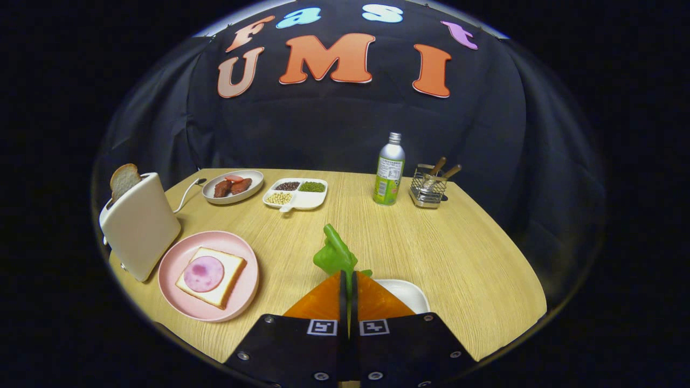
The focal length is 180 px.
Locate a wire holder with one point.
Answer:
(428,186)

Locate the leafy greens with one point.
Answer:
(335, 253)

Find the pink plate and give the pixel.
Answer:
(171, 276)

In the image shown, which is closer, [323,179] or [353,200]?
[353,200]

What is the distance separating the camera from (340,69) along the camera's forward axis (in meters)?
0.491

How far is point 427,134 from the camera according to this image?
623 mm

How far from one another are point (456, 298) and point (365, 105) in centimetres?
72.0

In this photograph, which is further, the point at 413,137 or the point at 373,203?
the point at 413,137

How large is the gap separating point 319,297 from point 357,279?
1.51 inches

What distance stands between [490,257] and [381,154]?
38.2 cm

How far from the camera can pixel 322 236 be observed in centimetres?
35.2

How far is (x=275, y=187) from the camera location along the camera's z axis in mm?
516

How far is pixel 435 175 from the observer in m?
0.436

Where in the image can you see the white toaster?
(141, 224)

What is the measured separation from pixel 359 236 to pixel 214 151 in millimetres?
1023

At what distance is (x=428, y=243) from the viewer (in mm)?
336

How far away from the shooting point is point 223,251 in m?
0.253

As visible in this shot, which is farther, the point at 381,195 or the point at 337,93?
the point at 337,93

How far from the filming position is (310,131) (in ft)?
2.194

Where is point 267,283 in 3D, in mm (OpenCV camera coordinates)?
(-129, 148, 225)

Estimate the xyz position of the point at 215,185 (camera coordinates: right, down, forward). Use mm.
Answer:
(-462, -64, 475)

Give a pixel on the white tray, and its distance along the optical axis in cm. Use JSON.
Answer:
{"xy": [409, 293], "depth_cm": 20.8}

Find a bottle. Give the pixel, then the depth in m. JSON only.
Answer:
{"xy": [389, 170], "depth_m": 0.415}
